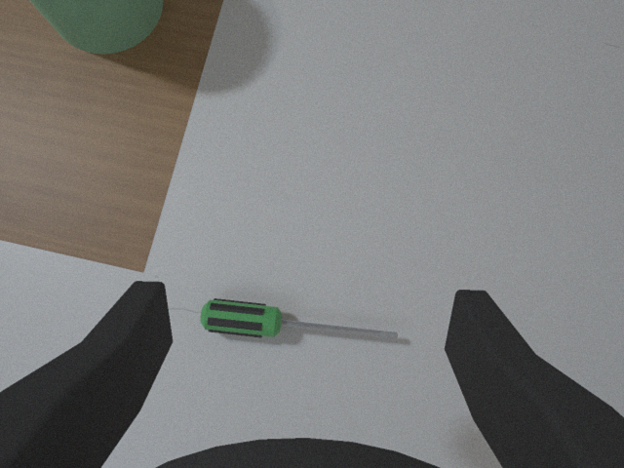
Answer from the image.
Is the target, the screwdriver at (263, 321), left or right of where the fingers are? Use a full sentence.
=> To bring the tool in line with the screwdriver at (263, 321), nudge it left.
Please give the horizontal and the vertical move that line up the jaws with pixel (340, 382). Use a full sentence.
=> Centering the claw on pixel (340, 382) means moving it 17 mm to the right and 116 mm down.
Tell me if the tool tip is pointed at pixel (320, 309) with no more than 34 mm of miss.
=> no
